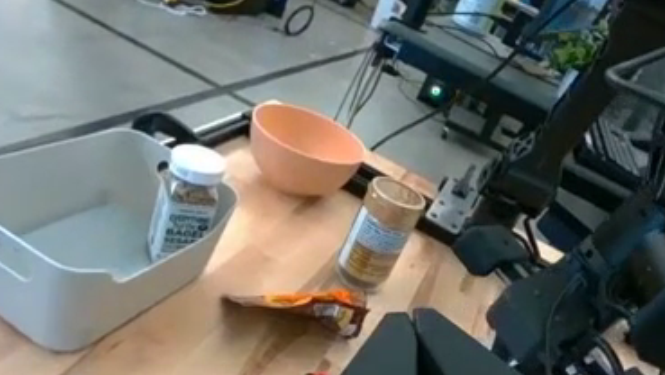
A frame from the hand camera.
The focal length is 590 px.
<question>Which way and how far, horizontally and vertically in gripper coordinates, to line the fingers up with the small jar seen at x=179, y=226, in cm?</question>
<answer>15.9 cm left; 10.7 cm down</answer>
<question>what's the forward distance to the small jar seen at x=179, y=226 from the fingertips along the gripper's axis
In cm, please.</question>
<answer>around 36.7 cm</answer>
